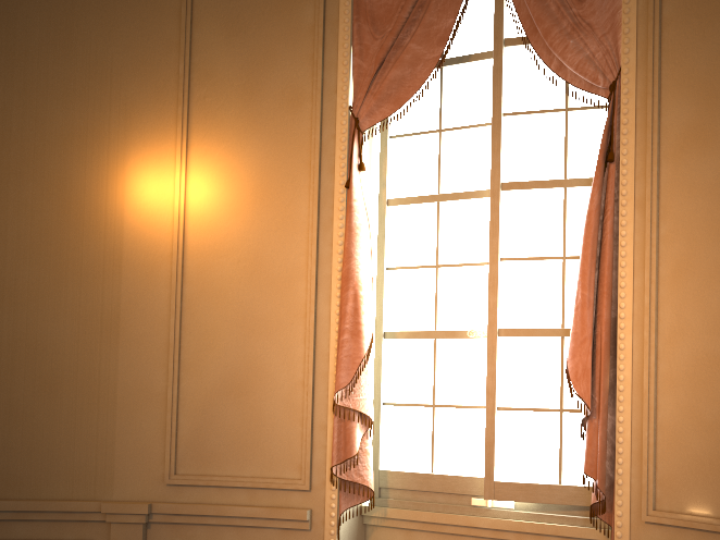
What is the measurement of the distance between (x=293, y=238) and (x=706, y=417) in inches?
81.3

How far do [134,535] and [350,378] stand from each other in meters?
1.27

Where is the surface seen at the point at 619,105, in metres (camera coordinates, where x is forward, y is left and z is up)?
(3.69, -1.00, 0.64)

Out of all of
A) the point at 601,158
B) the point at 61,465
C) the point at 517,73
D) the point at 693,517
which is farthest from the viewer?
the point at 61,465

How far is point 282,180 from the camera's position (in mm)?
4528

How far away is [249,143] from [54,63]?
100cm

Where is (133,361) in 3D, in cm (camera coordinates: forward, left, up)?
(459, 104, -43)

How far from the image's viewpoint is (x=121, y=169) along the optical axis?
4.71 metres

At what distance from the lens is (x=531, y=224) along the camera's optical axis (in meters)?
4.02

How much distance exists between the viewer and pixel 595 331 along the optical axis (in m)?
3.57

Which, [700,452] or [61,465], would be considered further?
[61,465]

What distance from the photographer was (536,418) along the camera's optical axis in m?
3.91

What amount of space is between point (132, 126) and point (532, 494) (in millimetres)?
2516

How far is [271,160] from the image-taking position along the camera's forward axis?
4558mm

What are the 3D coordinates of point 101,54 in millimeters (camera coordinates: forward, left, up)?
(4789, 1193, 996)

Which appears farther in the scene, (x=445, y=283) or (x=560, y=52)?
(x=445, y=283)

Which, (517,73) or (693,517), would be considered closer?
(693,517)

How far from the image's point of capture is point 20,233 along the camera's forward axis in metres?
4.70

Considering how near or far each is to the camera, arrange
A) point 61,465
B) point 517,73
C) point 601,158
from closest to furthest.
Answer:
point 601,158
point 517,73
point 61,465

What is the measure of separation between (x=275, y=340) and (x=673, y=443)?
1.90m

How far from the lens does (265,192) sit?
14.9 feet

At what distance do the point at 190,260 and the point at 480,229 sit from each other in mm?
1356

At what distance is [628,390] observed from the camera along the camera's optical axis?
11.4 ft
